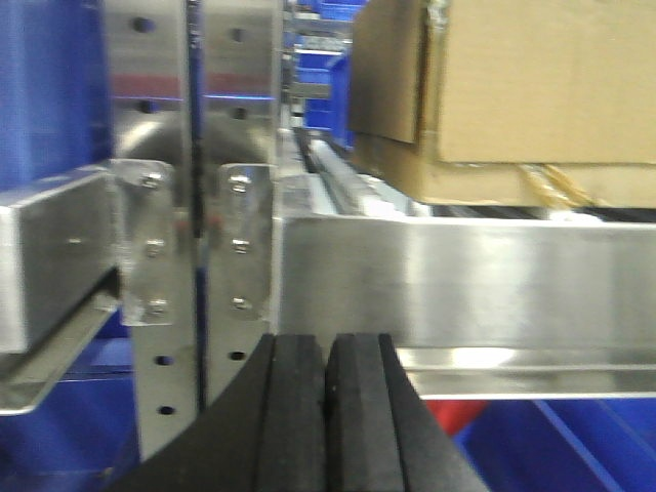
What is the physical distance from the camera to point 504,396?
0.890 feet

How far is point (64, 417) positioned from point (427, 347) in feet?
3.372

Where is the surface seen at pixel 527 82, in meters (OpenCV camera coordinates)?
(0.149, -0.099, 0.358)

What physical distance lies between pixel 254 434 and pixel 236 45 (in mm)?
286

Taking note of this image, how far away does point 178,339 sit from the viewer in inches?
15.31

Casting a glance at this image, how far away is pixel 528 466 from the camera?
114.4 cm

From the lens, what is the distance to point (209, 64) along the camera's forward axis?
32.0 centimetres

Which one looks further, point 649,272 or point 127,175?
point 127,175

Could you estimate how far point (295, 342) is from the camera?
0.341ft

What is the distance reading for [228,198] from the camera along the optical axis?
13.75 inches

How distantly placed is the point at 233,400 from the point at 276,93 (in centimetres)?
27.0

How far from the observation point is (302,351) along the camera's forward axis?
10.0cm

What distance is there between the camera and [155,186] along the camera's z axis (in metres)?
0.341

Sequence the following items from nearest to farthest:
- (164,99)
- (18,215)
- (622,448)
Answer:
(18,215) → (164,99) → (622,448)

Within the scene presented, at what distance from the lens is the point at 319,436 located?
0.258 feet

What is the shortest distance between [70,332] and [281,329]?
0.535 feet

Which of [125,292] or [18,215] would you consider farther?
[125,292]

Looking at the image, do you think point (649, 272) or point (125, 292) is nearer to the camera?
point (649, 272)

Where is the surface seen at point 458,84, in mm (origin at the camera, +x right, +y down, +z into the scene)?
(99, -95, 350)

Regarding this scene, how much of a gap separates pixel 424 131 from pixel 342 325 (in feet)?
0.488

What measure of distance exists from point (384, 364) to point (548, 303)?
0.206m

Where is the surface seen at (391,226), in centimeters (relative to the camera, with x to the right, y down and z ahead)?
(3.8, 0.1, 25.6)

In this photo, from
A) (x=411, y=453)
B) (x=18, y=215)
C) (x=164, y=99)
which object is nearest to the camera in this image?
(x=411, y=453)
